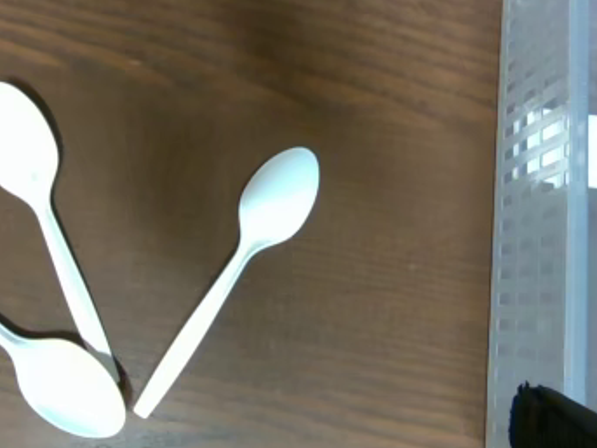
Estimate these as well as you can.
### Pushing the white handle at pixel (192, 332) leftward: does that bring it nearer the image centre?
no

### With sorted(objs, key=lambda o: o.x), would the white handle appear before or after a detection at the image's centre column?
before

